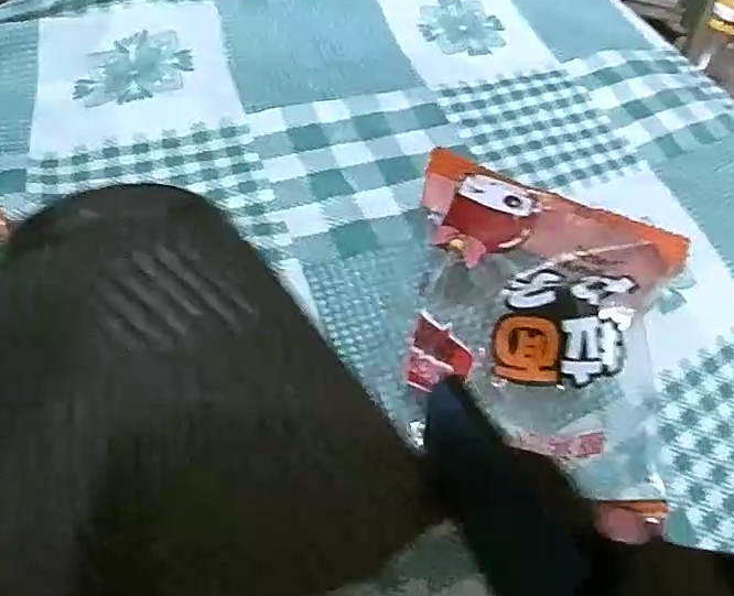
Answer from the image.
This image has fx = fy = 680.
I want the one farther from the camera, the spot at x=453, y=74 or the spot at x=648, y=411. the spot at x=453, y=74
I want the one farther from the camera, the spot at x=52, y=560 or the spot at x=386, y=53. the spot at x=386, y=53
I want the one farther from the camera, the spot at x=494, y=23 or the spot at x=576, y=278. the spot at x=494, y=23
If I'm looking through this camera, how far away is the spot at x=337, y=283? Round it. around 0.20 meters
